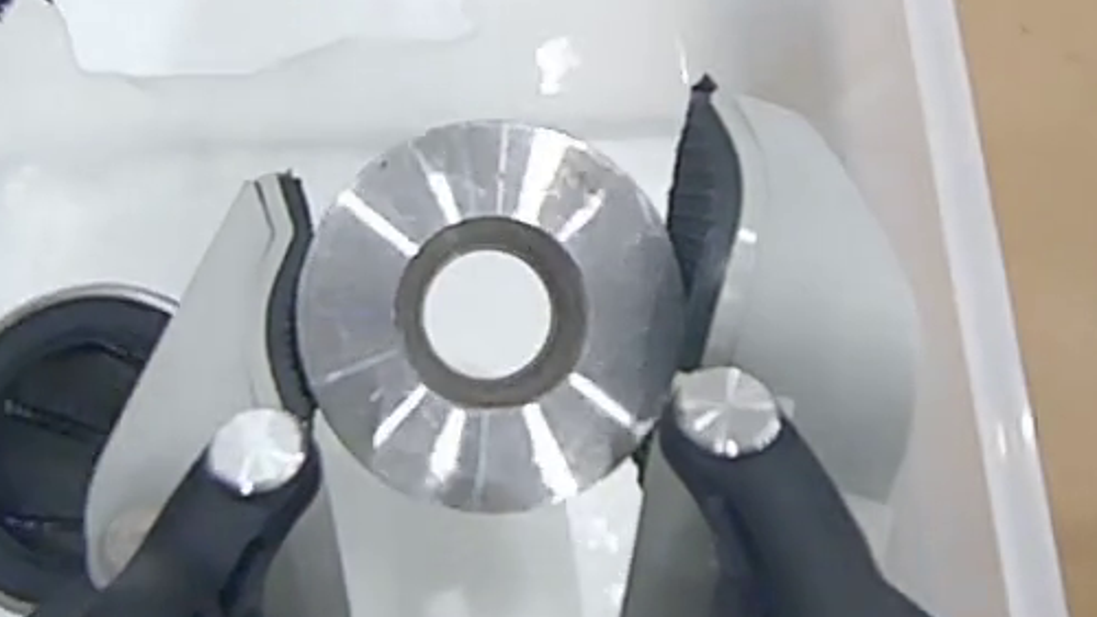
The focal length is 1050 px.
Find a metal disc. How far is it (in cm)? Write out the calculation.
Location: (376, 330)
Edges: (442, 506), (537, 127)
Span in the image = √((537 − 442)² + (506 − 127)²) = 391 px
Actual span ≈ 4.2 cm
Depth = focal length × actual span ÷ span in the image = 1050 × 4.2 ÷ 391 = 11.3 cm
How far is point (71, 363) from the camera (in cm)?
17.5
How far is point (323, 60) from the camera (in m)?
0.218
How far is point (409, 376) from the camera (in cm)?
11.0
